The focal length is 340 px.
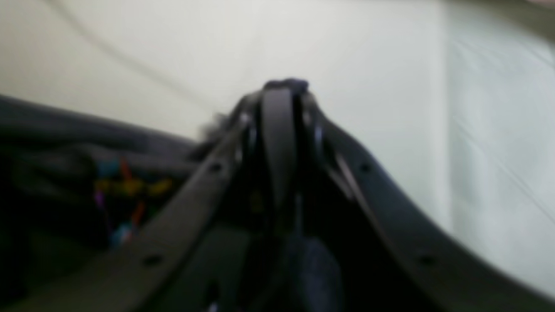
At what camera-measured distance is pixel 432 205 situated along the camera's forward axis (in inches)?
12.78

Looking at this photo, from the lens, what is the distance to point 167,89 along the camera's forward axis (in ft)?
1.494

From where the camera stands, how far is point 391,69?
1.392ft

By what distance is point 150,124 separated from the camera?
1.403ft

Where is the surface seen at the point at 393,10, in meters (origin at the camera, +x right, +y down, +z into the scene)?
(0.170, -0.213, 0.485)

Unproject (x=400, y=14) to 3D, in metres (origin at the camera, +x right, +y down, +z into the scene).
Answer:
(0.177, -0.203, 0.478)

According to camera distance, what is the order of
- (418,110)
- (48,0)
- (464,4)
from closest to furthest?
(418,110), (464,4), (48,0)

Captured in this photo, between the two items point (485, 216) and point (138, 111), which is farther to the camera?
point (138, 111)

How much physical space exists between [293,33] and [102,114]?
0.907 ft

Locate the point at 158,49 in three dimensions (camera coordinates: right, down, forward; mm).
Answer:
(-171, -154, 498)

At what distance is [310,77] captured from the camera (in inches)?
17.07

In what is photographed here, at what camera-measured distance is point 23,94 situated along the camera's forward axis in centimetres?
47.5

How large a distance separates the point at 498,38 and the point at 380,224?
1.585 ft

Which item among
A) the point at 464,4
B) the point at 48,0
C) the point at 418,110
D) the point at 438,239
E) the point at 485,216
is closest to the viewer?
the point at 438,239

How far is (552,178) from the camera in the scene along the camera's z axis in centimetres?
31.9

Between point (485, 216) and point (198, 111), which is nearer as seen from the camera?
point (485, 216)

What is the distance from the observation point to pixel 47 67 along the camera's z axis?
0.503m

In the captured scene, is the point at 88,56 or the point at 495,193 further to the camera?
the point at 88,56

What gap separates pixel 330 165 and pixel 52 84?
0.517 metres

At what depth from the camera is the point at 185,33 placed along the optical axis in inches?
20.11

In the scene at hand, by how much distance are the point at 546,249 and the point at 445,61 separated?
0.793 ft

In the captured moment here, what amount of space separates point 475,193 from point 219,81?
0.326 m

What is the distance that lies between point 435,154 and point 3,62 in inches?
24.01
